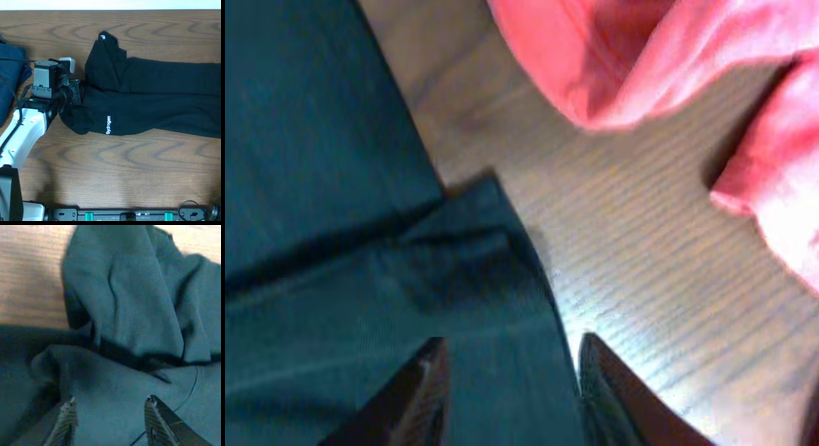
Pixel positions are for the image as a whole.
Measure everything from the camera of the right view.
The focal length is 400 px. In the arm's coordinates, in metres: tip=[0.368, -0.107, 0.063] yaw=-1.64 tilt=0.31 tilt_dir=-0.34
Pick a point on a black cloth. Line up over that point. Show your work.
Black cloth: pixel (266, 248)
Spot straight below the gripper: (496, 282)
Gap right in the picture ≈ -0.091 m
Gap up in the picture ≈ 0.016 m
Picture right, in the arm's axes = (cos(yaw), sin(yaw)) = (cos(-1.64), sin(-1.64)) = (-0.069, -0.998)
Picture up, in the arm's axes = (-sin(yaw), cos(yaw)) = (0.998, -0.069)
Move = gap right · picture right + gap up · picture up = -0.091 · (-0.069, -0.998) + 0.016 · (0.998, -0.069) = (0.022, 0.090) m
New position = tip + move = (0.368, -0.107) + (0.022, 0.090) = (0.390, -0.017) m
Distance to move = √(0.022² + 0.090²) = 0.093 m
Lined up already (within 0.02 m)? 0.093 ≥ 0.02, so no
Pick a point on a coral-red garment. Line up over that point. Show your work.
Coral-red garment: pixel (762, 136)
Spot straight below the gripper: (496, 282)
Gap right in the picture ≈ 0.103 m
Gap up in the picture ≈ 0.060 m
Picture right, in the arm's axes = (cos(yaw), sin(yaw)) = (cos(-1.64), sin(-1.64)) = (-0.069, -0.998)
Picture up, in the arm's axes = (-sin(yaw), cos(yaw)) = (0.998, -0.069)
Move = gap right · picture right + gap up · picture up = 0.103 · (-0.069, -0.998) + 0.060 · (0.998, -0.069) = (0.053, -0.107) m
New position = tip + move = (0.368, -0.107) + (0.053, -0.107) = (0.421, -0.214) m
Distance to move = √(0.053² + (-0.107)²) = 0.119 m
Lined up already (within 0.02 m)? 0.119 ≥ 0.02, so no
